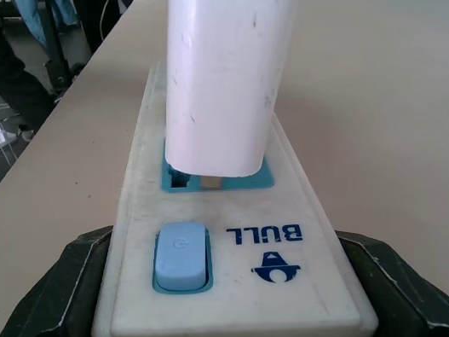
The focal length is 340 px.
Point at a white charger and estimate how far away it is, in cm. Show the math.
Pixel: (223, 80)
Opposite edges: (167, 87), (278, 89)
Size in the image = √((278 − 167)² + (89 − 87)²) = 111 px
Real size ≈ 2.3 cm
Depth = focal length × real size ÷ size in the image = 340 × 2.3 ÷ 111 = 7.0 cm
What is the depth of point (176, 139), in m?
0.079
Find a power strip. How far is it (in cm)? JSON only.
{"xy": [230, 281], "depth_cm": 7.0}
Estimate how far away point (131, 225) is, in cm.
8.3
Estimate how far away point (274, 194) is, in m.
0.089
